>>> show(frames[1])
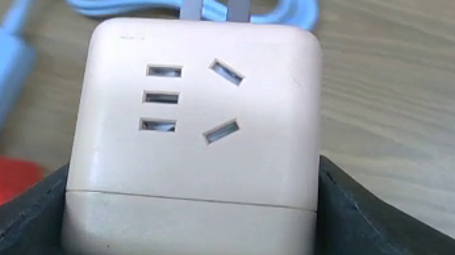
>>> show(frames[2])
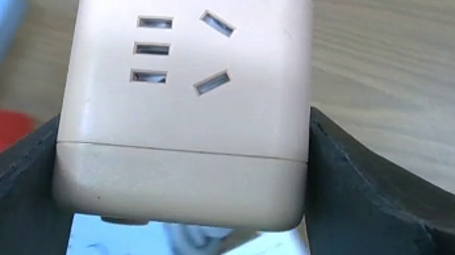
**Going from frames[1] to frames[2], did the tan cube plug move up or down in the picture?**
up

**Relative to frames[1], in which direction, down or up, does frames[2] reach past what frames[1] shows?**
down

